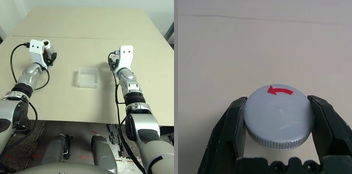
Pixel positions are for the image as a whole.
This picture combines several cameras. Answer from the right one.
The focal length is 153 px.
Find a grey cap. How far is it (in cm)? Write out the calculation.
Location: (278, 120)
Edges: (244, 117), (313, 117)
Size in the image = 313 - 244 = 69 px
Actual size ~ 4.8 cm
Depth = focal length * actual size / size in the image = 153 * 4.8 / 69 = 10.6 cm
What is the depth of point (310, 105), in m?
0.112
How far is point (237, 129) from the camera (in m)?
0.086
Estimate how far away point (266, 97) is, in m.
0.114
